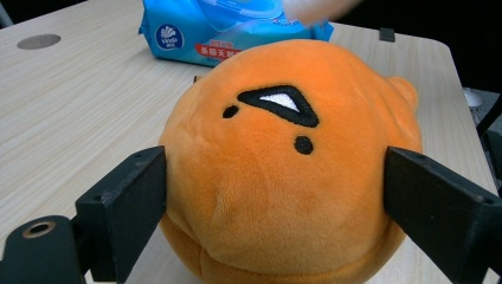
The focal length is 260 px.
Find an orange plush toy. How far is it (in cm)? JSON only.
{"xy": [284, 124], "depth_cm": 7.9}
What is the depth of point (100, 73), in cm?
28.6
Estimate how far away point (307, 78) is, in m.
0.085
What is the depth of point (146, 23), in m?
0.285
